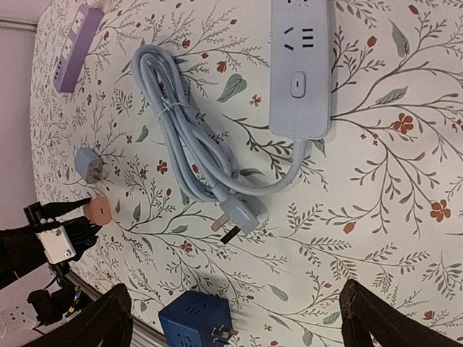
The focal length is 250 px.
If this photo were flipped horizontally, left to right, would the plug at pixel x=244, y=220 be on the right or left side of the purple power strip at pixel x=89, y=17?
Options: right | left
left

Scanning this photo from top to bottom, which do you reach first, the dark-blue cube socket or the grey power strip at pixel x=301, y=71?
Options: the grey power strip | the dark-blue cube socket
the grey power strip

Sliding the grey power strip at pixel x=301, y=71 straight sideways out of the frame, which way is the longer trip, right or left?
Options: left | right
left

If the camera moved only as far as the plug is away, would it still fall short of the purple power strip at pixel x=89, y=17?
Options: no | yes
yes

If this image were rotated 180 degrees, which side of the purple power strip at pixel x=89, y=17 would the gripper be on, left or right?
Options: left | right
left

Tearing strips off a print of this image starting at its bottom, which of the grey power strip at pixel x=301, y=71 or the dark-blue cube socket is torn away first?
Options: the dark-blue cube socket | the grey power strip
the dark-blue cube socket

